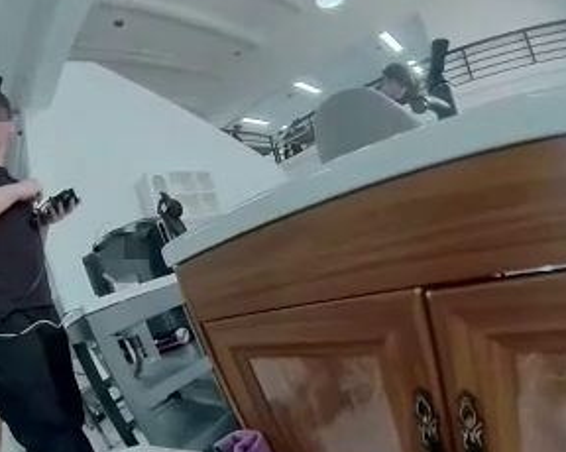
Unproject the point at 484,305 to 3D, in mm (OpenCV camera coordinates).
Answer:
(121, 43, 148)

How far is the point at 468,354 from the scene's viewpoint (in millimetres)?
155

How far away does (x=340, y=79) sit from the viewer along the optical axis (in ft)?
20.613

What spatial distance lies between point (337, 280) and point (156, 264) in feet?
7.995

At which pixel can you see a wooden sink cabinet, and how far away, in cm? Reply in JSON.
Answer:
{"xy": [527, 364], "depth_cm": 13.1}

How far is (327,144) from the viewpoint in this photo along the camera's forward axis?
909 millimetres

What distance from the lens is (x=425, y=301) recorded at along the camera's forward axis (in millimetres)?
175

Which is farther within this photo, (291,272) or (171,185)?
(171,185)

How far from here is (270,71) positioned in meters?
6.628

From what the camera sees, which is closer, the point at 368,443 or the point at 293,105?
the point at 368,443

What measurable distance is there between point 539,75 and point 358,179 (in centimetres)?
659.5

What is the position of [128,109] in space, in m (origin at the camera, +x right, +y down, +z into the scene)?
(-2.050, -1.586, 4.045)

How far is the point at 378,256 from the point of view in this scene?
7.69 inches

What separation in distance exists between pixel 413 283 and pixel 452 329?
0.134ft

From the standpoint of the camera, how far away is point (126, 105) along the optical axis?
404.6 cm

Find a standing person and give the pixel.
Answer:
[6, 285]

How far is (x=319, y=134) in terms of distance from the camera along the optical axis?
915 millimetres

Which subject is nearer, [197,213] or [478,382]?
[478,382]
